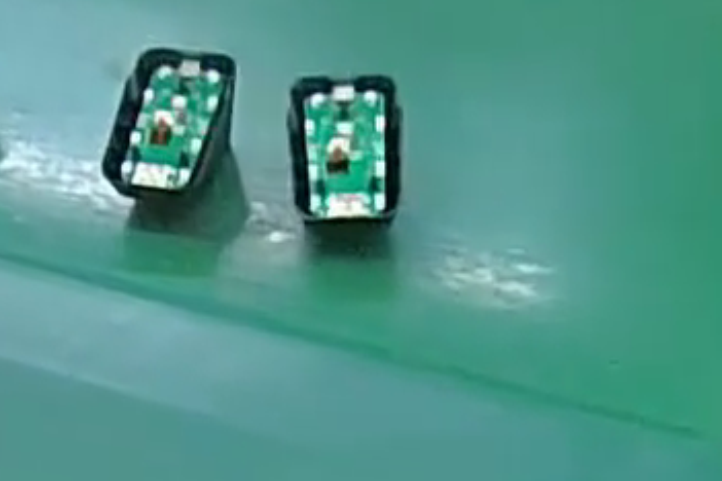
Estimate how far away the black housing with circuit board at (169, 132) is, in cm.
57.4
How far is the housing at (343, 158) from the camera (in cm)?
55.5
